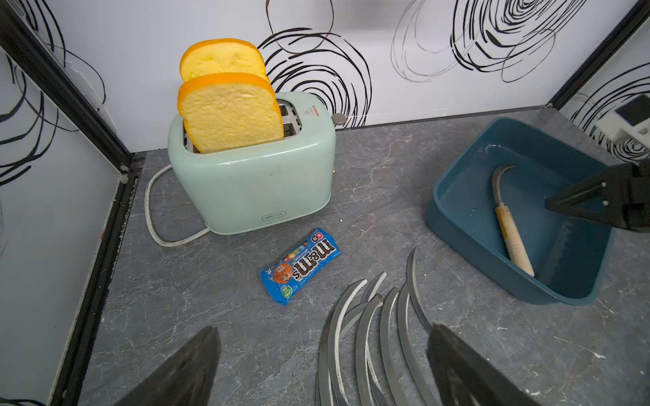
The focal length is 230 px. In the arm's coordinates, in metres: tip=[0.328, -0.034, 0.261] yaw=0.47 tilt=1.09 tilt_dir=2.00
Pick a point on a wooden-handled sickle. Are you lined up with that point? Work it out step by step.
Wooden-handled sickle: at (518, 254)
Spot straight below the gripper: (311, 363)
Error right in the picture ≈ 0.339 m
Error up in the picture ≈ 0.140 m
Picture right, in the arm's axes = (cos(yaw), sin(yaw)) = (cos(0.47), sin(0.47)) = (0.892, 0.453)
Picture up, in the arm's axes = (-sin(yaw), cos(yaw)) = (-0.453, 0.892)
Move = error right * picture right + error up * picture up = 0.339 * (0.892, 0.453) + 0.140 * (-0.453, 0.892) = (0.239, 0.278) m
Goal = tip + move = (0.328, -0.034) + (0.239, 0.278) = (0.567, 0.244) m
Distance to move = sqrt(0.239^2 + 0.278^2) = 0.367 m
Lined up (within 0.02 m)? 0.367 >= 0.02, so no
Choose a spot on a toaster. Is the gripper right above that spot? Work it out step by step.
Toaster: at (256, 186)
Spot straight below the gripper: (311, 363)
Error right in the picture ≈ -0.082 m
Error up in the picture ≈ 0.185 m
Picture right, in the arm's axes = (cos(yaw), sin(yaw)) = (cos(0.47), sin(0.47)) = (0.892, 0.453)
Picture up, in the arm's axes = (-sin(yaw), cos(yaw)) = (-0.453, 0.892)
Move = error right * picture right + error up * picture up = -0.082 * (0.892, 0.453) + 0.185 * (-0.453, 0.892) = (-0.157, 0.128) m
Goal = tip + move = (0.328, -0.034) + (-0.157, 0.128) = (0.171, 0.094) m
Distance to move = sqrt((-0.157)^2 + 0.128^2) = 0.203 m
Lined up (within 0.02 m)? 0.203 >= 0.02, so no
